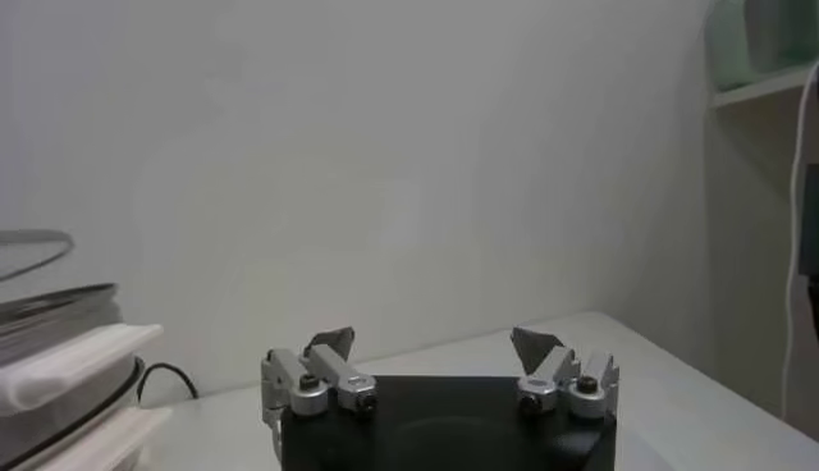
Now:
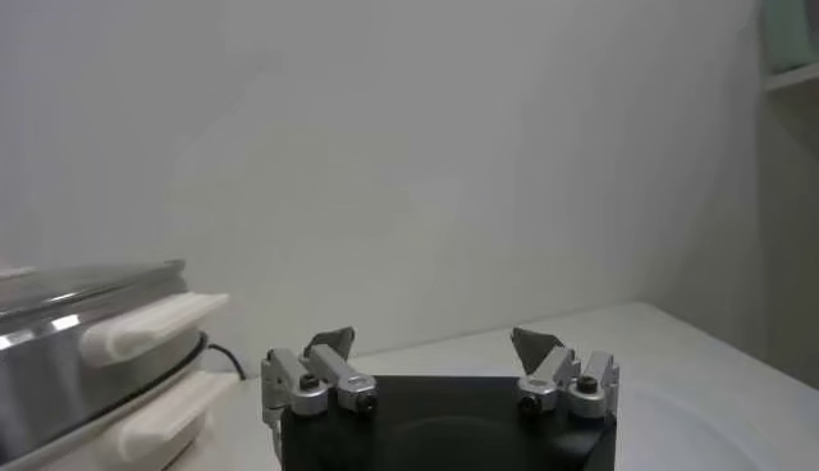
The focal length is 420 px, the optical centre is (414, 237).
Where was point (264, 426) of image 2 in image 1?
[214, 451]
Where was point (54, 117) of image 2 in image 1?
out of view
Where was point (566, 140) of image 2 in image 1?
[525, 152]
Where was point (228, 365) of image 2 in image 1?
[178, 385]
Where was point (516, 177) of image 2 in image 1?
[476, 189]
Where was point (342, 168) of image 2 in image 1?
[299, 179]
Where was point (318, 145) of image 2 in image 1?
[273, 155]
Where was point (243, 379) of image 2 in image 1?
[196, 398]
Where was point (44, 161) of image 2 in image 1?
out of view
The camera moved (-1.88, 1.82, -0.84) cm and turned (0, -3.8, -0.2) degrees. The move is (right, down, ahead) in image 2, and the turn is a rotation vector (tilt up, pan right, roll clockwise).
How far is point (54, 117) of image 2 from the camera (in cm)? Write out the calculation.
In image 1: out of view, so can't triangulate
Estimated depth ≈ 62.8 cm
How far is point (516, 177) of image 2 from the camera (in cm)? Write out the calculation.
In image 1: (476, 189)
Lens distortion: small
Corrected for the turn = (476, 189) rotated by (0, 3.8, 0.2) degrees = (505, 189)
Parallax in y = 189 - 177 = 12 px
Pixels from centre = 189 - 237 = -48 px
Depth = (focal length · move down - pixels from centre · move ahead) / parallax = (420 · 1.82 - (-48) · (-0.84)) / 12 = (764.4 - 40.32) / 12 = 724.08 / 12 = 60.3 cm
